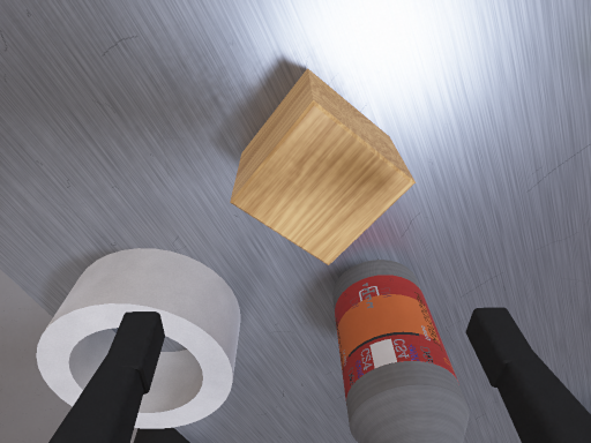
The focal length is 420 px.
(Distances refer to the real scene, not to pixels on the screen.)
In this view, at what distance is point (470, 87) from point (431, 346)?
0.424ft

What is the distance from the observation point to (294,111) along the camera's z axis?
168 millimetres

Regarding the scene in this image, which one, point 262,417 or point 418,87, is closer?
point 418,87

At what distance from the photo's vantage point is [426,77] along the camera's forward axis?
0.661 ft

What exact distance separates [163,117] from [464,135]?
155mm

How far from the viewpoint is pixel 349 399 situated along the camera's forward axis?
20.3cm

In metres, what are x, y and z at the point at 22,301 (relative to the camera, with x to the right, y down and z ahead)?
(-0.743, 0.218, 1.133)

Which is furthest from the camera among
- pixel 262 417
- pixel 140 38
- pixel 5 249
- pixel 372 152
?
pixel 262 417

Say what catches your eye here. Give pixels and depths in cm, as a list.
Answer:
- bottle (395, 360): 19.6 cm
- block (319, 171): 16.7 cm

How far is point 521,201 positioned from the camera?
23.9 centimetres

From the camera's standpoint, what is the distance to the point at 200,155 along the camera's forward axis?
8.71 inches

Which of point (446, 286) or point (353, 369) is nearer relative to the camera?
point (353, 369)

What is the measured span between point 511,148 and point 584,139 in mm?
38

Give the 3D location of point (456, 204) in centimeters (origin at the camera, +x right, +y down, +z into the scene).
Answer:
(9.3, -1.0, 24.0)

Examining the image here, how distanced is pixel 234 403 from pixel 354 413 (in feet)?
0.564

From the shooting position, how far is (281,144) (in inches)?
6.33

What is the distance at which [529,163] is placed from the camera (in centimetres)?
22.7

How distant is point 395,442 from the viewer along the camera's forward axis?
0.177m
